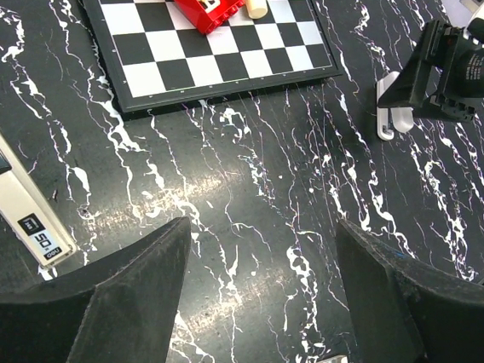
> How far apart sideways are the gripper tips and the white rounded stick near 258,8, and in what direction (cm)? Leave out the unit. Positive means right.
-1
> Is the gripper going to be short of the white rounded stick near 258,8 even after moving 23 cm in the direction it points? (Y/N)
Y
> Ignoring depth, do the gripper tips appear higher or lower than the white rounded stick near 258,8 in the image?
lower
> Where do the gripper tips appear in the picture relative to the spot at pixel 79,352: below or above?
above
